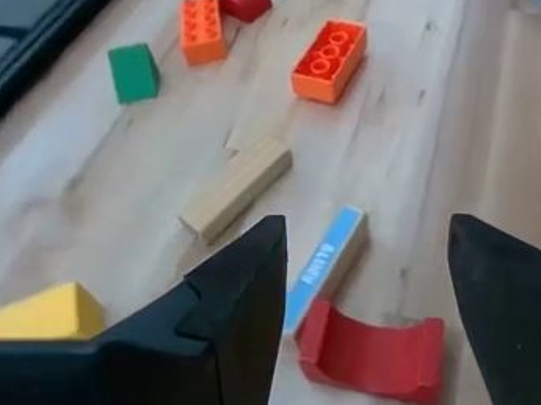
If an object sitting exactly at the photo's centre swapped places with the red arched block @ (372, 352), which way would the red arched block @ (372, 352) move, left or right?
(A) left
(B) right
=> A
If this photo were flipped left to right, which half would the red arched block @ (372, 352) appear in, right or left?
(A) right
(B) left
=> B
